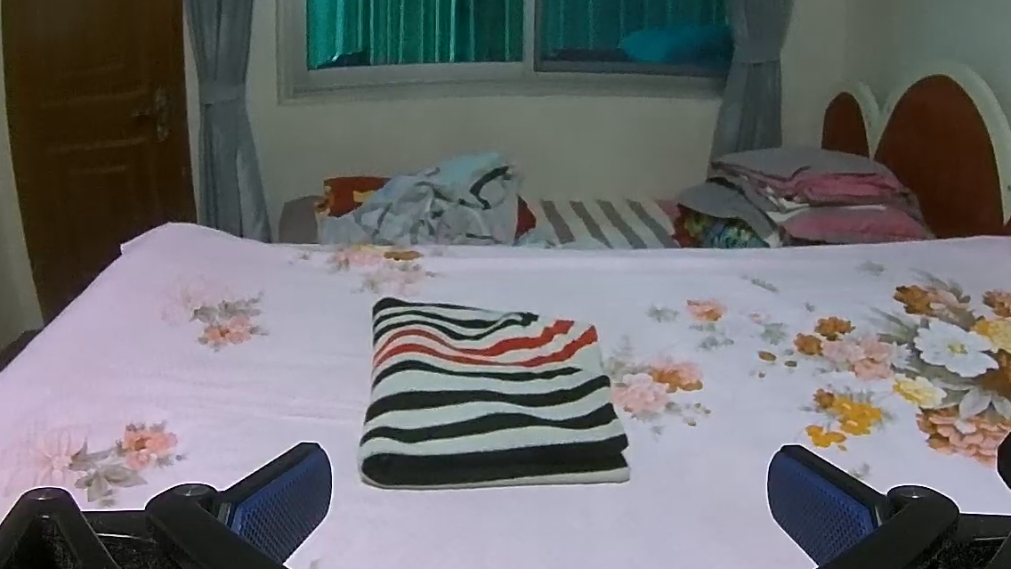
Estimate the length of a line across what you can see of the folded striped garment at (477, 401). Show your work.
Physical size ≈ 24.0 cm
Edges: (370, 391), (619, 415)
Size in pixels = √((619 - 370)² + (415 - 391)²) = 250 px
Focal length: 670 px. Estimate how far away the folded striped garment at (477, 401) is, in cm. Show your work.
Distance = focal length × physical size / size in pixels = 670 × 24.0 / 250 = 64.3 cm
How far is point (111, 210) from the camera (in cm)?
211.6
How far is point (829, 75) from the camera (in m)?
2.422
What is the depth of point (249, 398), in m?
0.606
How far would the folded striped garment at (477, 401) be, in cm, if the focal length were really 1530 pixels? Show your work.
Distance = focal length × physical size / size in pixels = 1530 × 24.0 / 250 = 146.9 cm
